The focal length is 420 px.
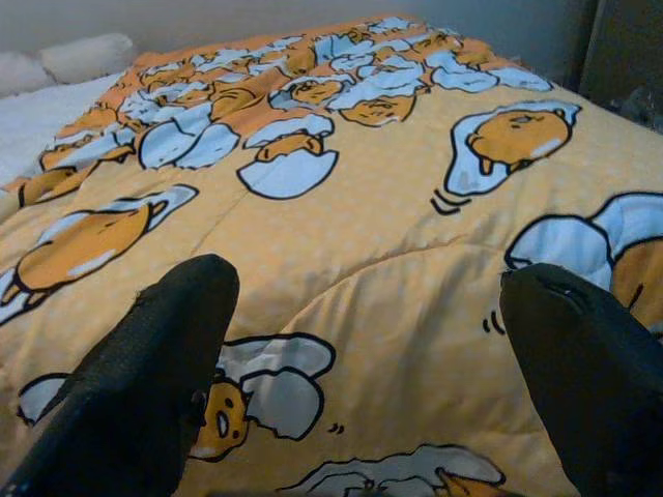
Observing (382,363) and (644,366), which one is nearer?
(644,366)

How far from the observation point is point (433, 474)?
535 mm

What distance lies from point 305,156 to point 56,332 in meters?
0.35

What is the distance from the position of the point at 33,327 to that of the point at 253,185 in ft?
0.91

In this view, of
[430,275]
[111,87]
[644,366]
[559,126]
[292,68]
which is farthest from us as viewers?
[111,87]

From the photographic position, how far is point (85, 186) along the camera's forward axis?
598 millimetres

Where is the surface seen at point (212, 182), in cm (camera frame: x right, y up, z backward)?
(-15.9, 8.8, -55.3)

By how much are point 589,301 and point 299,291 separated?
0.35 meters

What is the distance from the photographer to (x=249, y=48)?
4.237 ft

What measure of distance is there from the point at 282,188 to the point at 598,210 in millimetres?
342

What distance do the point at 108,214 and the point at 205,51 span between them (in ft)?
3.27

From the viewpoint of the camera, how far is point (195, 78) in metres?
1.08

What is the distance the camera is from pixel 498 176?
472mm

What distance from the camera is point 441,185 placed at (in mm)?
474

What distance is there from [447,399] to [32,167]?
31.30 inches

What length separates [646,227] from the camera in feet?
1.36

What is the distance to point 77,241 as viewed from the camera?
486 millimetres

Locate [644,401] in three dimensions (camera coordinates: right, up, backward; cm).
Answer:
(4.5, -2.2, -6.1)

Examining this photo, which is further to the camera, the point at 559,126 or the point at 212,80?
the point at 212,80

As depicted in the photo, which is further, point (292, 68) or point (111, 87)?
point (111, 87)

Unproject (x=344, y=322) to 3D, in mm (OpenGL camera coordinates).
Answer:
(9, -70, -409)

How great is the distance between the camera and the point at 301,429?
45.1 cm

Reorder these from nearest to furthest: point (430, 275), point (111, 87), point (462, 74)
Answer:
point (430, 275)
point (462, 74)
point (111, 87)
